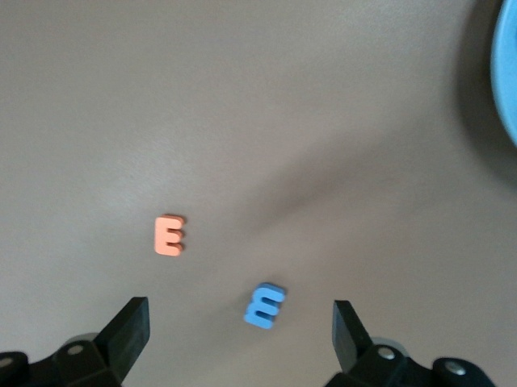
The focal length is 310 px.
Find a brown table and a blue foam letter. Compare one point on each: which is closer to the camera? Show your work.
Brown table: at (283, 121), depth ≈ 22.9 cm
Blue foam letter: at (266, 305), depth ≈ 25.8 cm
Compare the depths: 22.9 < 25.8
Closer: brown table
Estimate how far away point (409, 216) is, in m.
0.239
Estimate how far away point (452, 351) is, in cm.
26.4
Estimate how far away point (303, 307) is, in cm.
26.4
